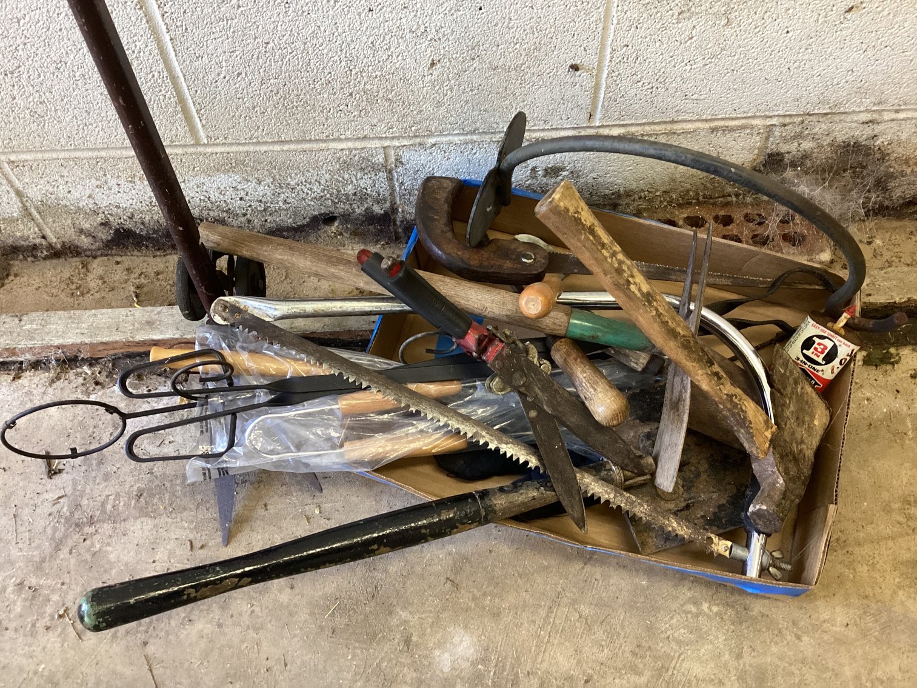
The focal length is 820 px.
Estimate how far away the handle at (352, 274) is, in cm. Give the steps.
Edge pixels: (199, 232), (566, 323)
Actual size: about 39.1 cm
Apparent size = sqrt((566 - 199)^2 + (323 - 232)^2) = 378 px
Distance from the camera = focal length * actual size / apparent size = 820 * 39.1 / 378 = 84.8 cm
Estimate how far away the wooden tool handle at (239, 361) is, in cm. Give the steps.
Edge pixels: (149, 355), (331, 371)
Actual size: about 18.9 cm
Apparent size = sqrt((331 - 149)^2 + (371 - 355)^2) = 183 px
Distance from the camera = focal length * actual size / apparent size = 820 * 18.9 / 183 = 84.7 cm
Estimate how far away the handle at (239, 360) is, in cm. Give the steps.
Edge pixels: (149, 353), (330, 372)
Actual size: about 18.8 cm
Apparent size = sqrt((330 - 149)^2 + (372 - 353)^2) = 182 px
Distance from the camera = focal length * actual size / apparent size = 820 * 18.8 / 182 = 84.7 cm
